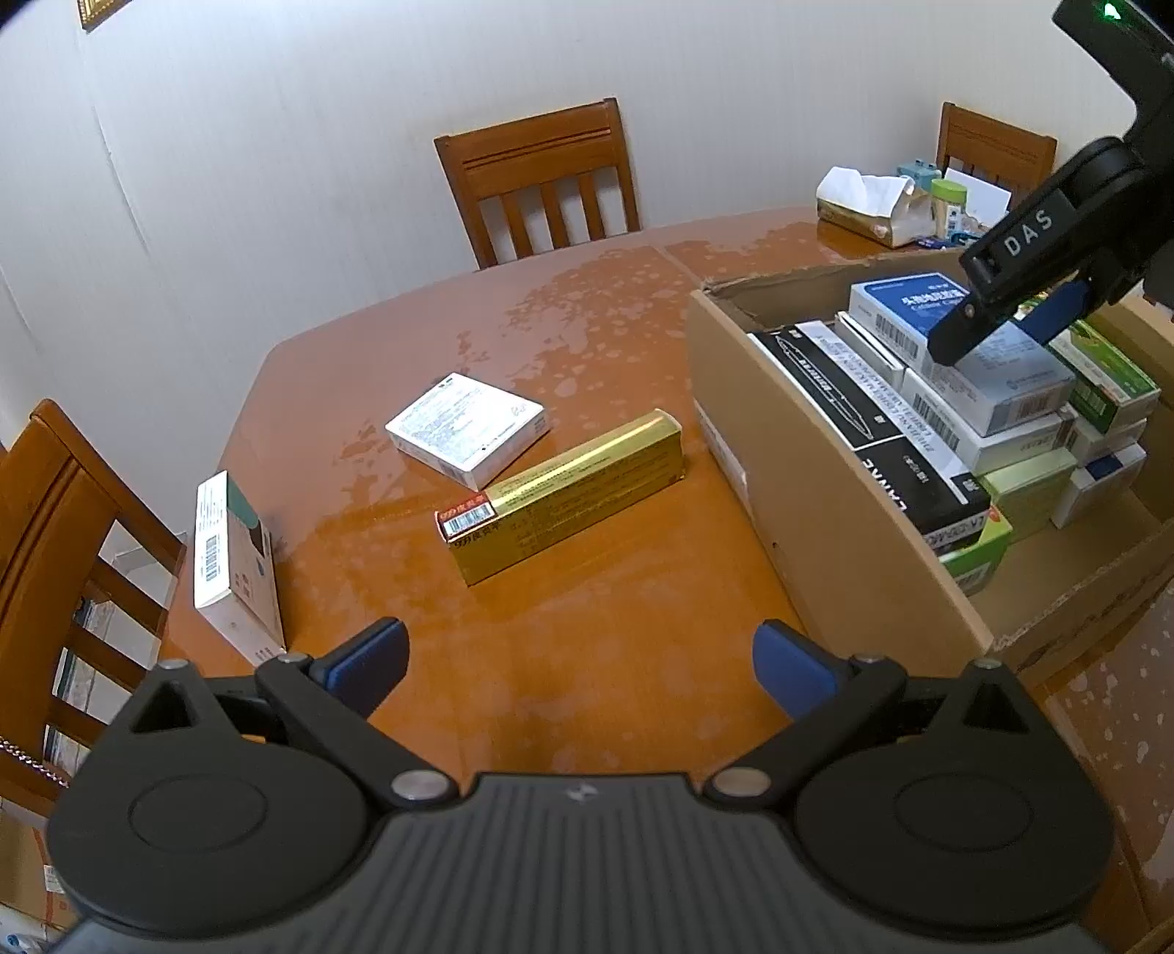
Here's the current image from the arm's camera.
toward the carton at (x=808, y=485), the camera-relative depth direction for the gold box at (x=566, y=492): closer
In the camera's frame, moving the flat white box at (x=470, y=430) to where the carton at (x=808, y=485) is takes 6.0 in to the right, 1.5 in down and 6.4 in back.
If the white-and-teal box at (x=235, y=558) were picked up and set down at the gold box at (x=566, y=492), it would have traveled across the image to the right.
